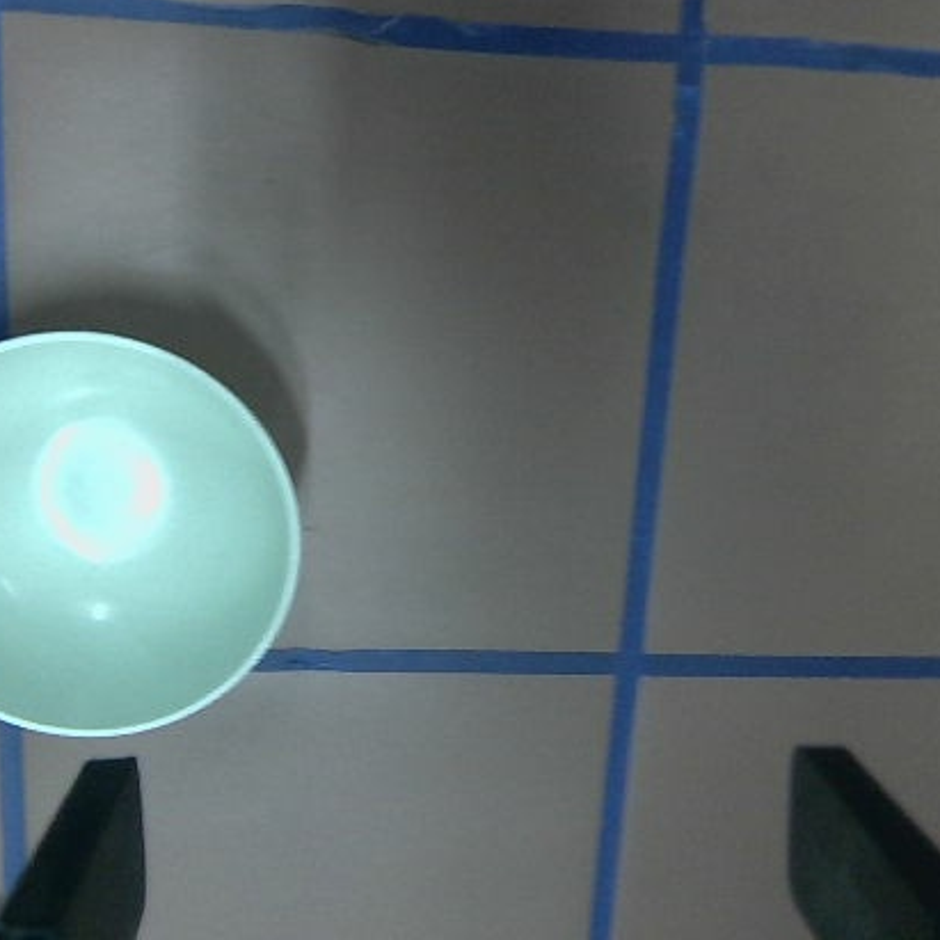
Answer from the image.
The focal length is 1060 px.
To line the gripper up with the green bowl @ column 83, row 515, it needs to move 11.2 cm to the left.
